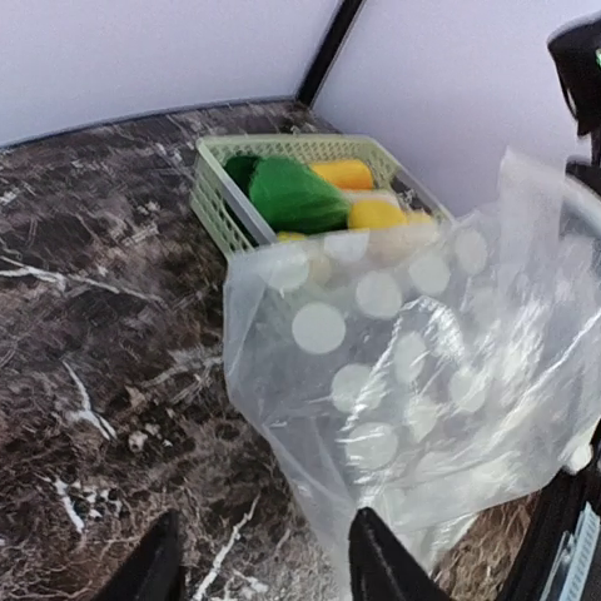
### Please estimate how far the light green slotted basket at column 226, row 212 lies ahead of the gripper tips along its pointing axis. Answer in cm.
34.0 centimeters

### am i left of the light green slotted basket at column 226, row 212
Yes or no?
no

